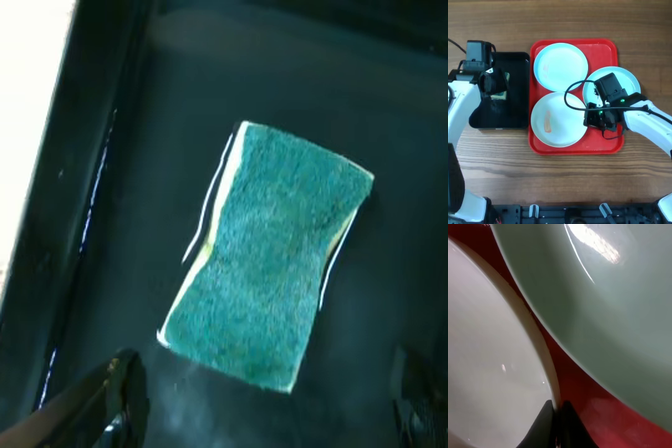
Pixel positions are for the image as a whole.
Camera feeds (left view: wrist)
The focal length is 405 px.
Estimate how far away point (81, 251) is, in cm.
16.3
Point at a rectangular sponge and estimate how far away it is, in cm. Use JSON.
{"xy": [269, 255], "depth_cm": 14.4}
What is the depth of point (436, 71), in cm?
17.2
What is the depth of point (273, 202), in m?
0.143
